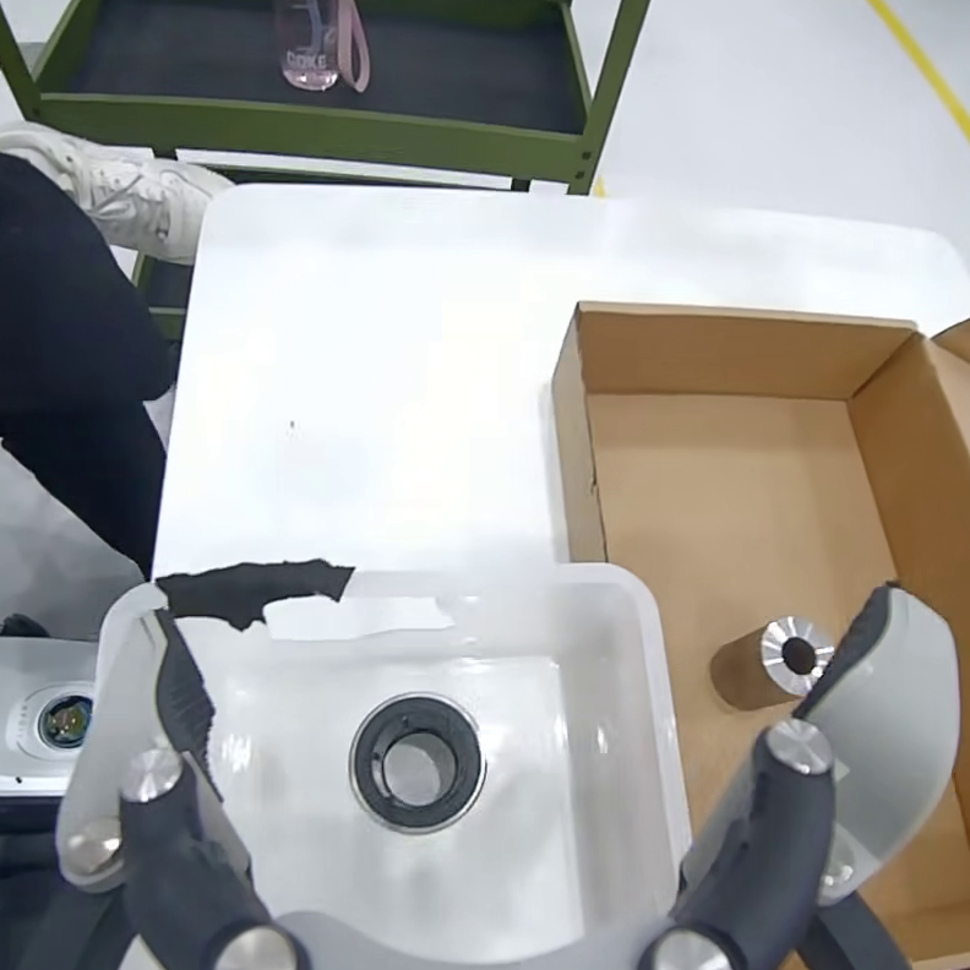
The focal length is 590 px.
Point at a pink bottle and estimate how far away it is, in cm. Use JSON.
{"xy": [310, 22], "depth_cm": 66.5}
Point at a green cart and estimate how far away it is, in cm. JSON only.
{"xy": [300, 109], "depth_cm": 62.9}
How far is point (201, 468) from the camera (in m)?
0.327
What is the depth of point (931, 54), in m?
1.766
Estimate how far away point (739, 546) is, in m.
0.339
